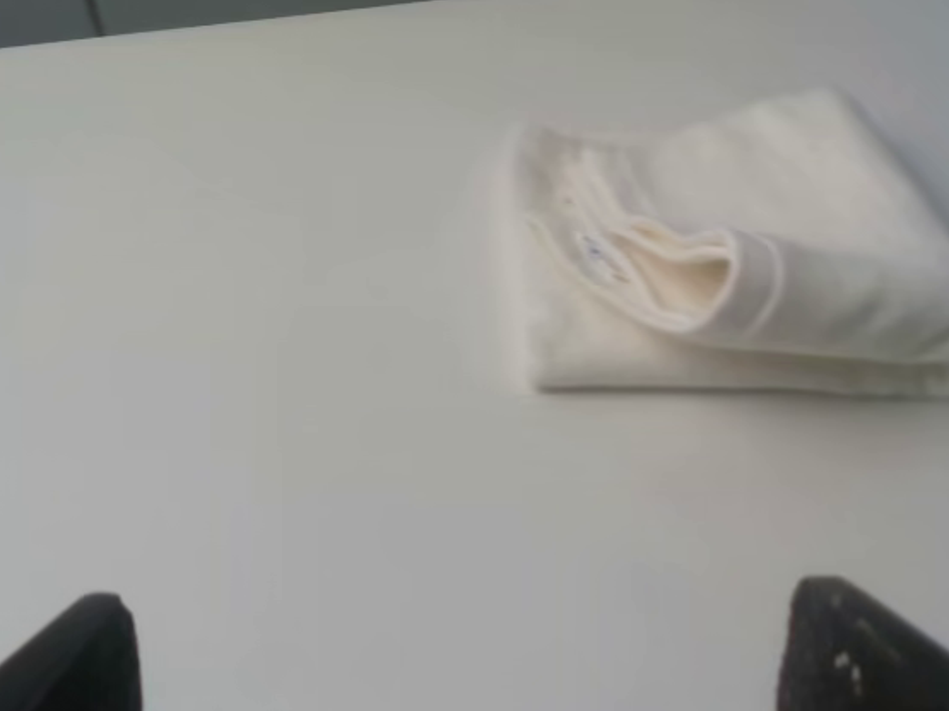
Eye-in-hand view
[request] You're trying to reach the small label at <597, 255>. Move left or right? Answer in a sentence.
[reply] With respect to the fingers, the small label at <597, 255> is located on the right.
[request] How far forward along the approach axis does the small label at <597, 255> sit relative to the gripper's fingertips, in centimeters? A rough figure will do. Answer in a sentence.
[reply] Counting only the direction the gripper points, the small label at <597, 255> is ahead of the jaw tips by 37 centimeters.
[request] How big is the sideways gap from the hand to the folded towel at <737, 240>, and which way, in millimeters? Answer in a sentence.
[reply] To be in line with the folded towel at <737, 240>, the fingertips should slide 123 millimeters right.
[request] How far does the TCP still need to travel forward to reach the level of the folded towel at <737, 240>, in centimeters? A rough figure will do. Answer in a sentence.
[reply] Along where the gripper points, the separation between its tips and the folded towel at <737, 240> is 30 centimeters.
